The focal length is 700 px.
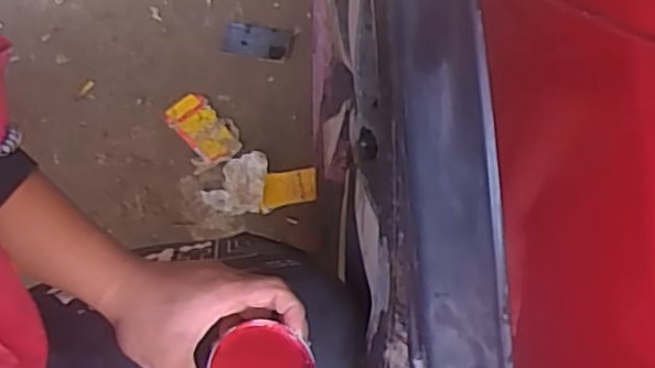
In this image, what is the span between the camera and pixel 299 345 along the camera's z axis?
1.752ft

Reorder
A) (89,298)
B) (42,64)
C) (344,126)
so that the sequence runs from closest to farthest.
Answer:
(89,298) → (344,126) → (42,64)

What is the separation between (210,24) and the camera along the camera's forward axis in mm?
1253

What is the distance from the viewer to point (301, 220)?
1066 millimetres

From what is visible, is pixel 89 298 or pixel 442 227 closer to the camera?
pixel 442 227

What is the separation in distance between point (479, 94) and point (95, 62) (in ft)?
3.411

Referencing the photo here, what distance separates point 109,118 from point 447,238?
3.075 ft

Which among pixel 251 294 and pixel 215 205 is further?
pixel 215 205

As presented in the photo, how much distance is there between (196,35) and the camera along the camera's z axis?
4.069 ft

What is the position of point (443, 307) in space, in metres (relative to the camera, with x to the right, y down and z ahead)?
(0.053, 0.056, 0.319)

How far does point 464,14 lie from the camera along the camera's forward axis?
10.72 inches

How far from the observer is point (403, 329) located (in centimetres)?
47.9

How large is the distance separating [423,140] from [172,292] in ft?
0.930

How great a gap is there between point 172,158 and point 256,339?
2.059 feet

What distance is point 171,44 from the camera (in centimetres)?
122.5

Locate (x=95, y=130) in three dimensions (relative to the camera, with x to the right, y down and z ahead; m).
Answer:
(-0.373, -0.086, 1.126)

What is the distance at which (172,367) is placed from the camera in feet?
1.652

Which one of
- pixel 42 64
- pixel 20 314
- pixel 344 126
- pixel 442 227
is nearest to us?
pixel 442 227

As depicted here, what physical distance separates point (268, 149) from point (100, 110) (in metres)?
0.286

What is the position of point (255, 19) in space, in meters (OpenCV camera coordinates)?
(-0.131, -0.298, 1.267)

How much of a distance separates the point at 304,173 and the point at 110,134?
0.320 m

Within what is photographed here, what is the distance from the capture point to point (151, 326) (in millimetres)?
510

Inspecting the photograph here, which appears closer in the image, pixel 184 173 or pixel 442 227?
pixel 442 227
